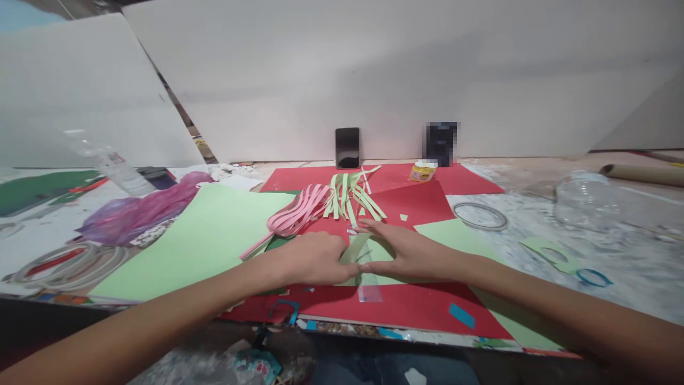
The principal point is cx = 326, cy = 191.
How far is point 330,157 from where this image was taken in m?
0.620

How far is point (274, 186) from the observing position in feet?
1.616

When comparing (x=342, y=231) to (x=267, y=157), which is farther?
(x=267, y=157)

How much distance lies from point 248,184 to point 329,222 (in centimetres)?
31.0

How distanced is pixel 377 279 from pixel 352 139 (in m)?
0.469

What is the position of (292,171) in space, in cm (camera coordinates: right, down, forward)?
(-11.6, -9.2, 58.4)

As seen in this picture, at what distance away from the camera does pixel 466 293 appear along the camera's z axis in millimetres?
213

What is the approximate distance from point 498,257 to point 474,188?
23.0cm

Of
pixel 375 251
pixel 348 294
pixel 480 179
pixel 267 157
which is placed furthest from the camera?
pixel 267 157

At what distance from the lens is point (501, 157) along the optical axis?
1.738ft

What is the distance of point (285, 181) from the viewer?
521mm

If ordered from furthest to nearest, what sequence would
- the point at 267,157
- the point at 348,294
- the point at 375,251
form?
the point at 267,157, the point at 375,251, the point at 348,294

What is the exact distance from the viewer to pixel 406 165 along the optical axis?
0.528 meters

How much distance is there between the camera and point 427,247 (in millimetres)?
225

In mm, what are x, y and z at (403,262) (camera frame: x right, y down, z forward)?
(100, 123, 219)

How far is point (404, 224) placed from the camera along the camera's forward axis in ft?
1.074

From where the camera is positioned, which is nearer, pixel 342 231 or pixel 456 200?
pixel 342 231

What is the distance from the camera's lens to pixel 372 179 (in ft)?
1.598

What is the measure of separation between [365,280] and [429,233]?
0.159 metres

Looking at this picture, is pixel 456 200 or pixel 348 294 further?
pixel 456 200

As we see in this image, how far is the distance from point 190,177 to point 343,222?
0.440 metres

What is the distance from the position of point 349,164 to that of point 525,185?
44.2 centimetres

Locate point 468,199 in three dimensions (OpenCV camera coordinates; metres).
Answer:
(0.315, 0.025, 0.375)
